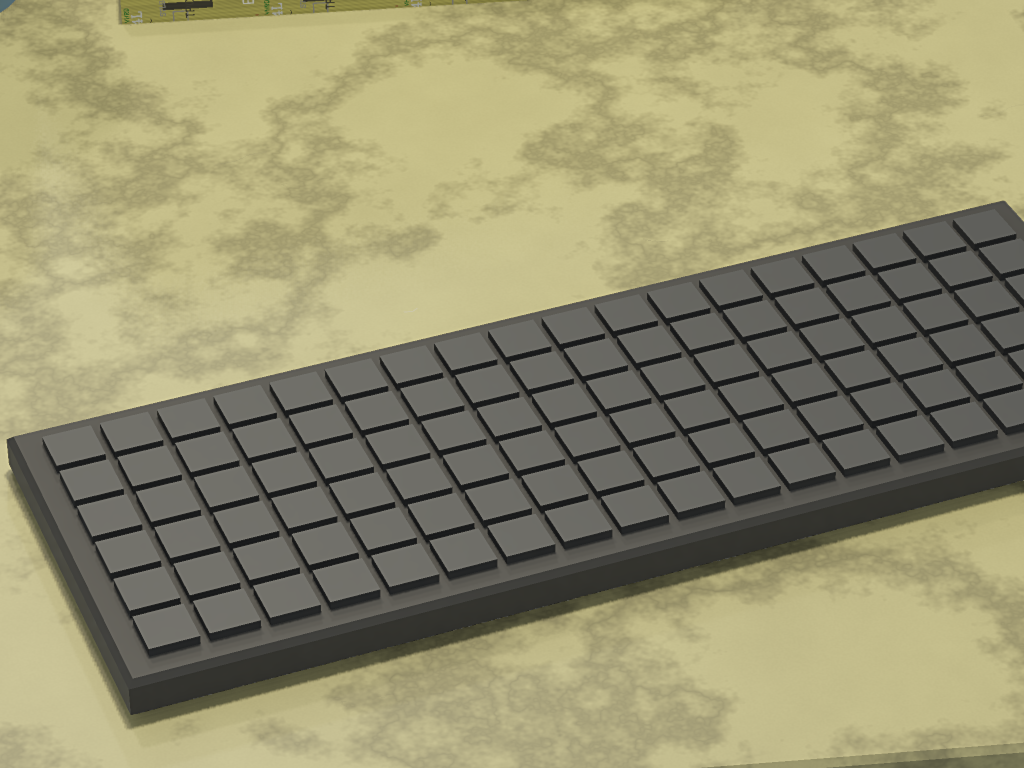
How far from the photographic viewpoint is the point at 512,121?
1.40m

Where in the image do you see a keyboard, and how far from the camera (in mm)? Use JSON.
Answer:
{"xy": [536, 456], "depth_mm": 1212}

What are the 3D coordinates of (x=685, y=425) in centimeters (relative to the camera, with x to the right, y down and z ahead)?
(5.5, 1.3, 122.5)

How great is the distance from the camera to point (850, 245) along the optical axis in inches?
51.59

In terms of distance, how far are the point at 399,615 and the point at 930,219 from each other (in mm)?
273

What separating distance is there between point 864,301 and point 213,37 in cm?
30.1

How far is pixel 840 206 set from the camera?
135.4 centimetres

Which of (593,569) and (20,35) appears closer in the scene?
(593,569)

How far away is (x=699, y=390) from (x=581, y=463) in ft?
0.18

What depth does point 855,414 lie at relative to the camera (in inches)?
48.40

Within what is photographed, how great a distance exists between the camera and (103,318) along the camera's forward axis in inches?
51.24

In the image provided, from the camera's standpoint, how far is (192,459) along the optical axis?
3.976ft

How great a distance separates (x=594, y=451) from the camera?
3.984 feet

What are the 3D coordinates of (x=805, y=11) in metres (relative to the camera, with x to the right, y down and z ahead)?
(0.111, -0.141, 1.459)

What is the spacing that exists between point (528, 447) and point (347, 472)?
2.29 inches

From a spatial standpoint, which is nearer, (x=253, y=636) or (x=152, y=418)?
(x=253, y=636)

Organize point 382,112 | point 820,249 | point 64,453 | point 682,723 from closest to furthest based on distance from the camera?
1. point 682,723
2. point 64,453
3. point 820,249
4. point 382,112

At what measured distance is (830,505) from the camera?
1.20 metres
